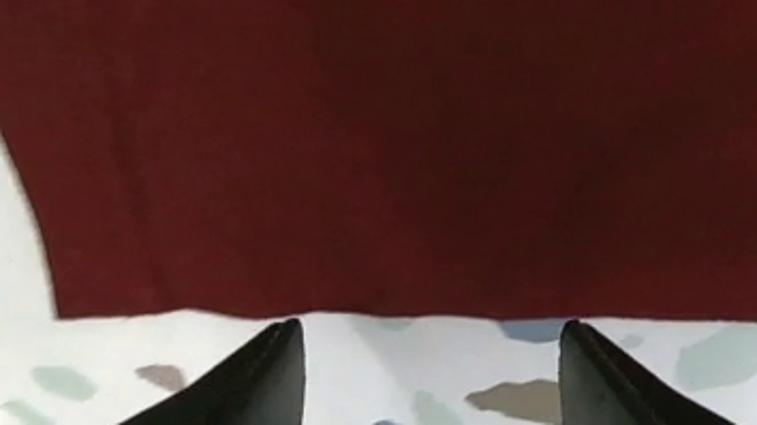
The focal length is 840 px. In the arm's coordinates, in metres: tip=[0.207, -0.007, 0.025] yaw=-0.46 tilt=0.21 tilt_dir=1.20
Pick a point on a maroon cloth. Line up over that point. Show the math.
Maroon cloth: at (492, 16)
Going straight down, the gripper lands at: (430, 279)
Gap right in the picture ≈ 0.009 m
Gap up in the picture ≈ 0.054 m
Picture right, in the arm's axes = (cos(yaw), sin(yaw)) = (cos(-0.46), sin(-0.46)) = (0.896, -0.444)
Picture up, in the arm's axes = (-sin(yaw), cos(yaw)) = (0.444, 0.896)
Move = gap right * picture right + gap up * picture up = 0.009 * (0.896, -0.444) + 0.054 * (0.444, 0.896) = (0.032, 0.044) m
Goal = tip + move = (0.207, -0.007) + (0.032, 0.044) = (0.239, 0.037) m
Distance to move = sqrt(0.032^2 + 0.044^2) = 0.054 m
Lined up already (within 0.02 m)? 0.054 >= 0.02, so no
